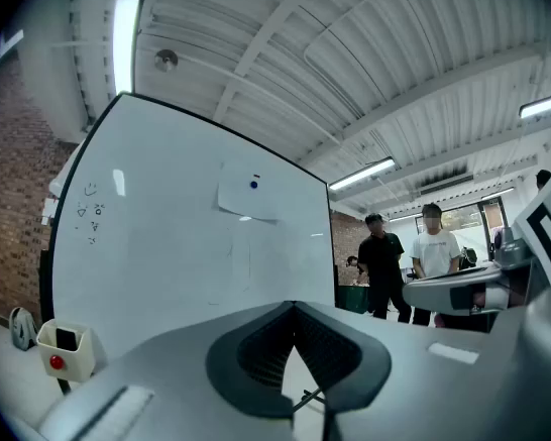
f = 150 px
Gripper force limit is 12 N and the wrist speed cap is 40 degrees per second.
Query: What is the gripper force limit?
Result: The gripper force limit is 12 N.
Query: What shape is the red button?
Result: The red button is round.
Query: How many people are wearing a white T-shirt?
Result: Just one.
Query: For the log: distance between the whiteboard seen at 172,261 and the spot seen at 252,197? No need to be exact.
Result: 0.4m.
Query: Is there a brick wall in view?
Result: Yes, part of a brick wall is visible.
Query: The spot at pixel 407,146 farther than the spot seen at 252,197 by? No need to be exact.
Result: 1.3m.
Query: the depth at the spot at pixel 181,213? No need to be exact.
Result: 0.4m.
